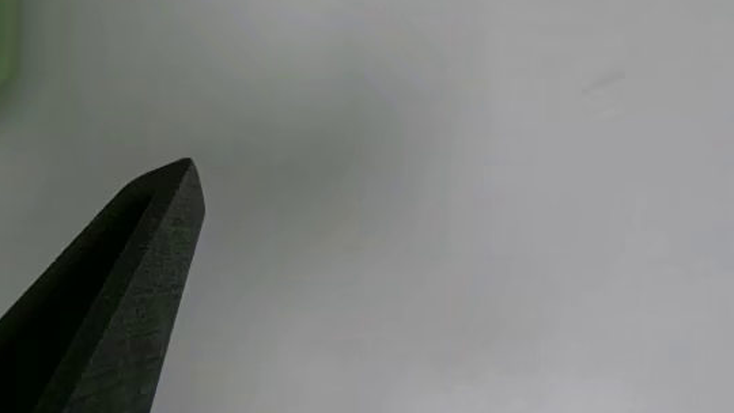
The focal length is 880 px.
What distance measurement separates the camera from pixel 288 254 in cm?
30.2

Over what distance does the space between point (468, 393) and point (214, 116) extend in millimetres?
128

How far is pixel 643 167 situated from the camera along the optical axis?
0.310 m

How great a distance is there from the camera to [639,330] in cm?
30.6

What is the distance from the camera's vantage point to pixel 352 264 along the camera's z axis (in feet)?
0.994

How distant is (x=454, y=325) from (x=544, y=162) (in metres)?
0.066

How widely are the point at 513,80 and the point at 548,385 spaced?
0.108 metres

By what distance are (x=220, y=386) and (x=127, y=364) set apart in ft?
0.681

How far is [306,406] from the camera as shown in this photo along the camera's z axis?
0.299m

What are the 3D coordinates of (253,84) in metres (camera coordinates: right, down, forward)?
(-0.038, -0.041, 0.306)

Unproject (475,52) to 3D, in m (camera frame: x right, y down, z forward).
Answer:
(0.039, -0.054, 0.310)

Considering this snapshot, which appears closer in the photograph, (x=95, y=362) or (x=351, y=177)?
(x=95, y=362)

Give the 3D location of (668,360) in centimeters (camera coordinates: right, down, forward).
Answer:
(10.8, 5.5, 30.6)

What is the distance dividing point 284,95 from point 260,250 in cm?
5.3

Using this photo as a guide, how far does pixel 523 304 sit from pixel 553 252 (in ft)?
0.071

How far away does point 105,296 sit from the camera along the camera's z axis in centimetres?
9.5

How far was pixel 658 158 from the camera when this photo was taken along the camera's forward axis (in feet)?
1.019

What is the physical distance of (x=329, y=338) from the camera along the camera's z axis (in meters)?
0.301

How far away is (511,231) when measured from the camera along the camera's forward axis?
30.6 centimetres
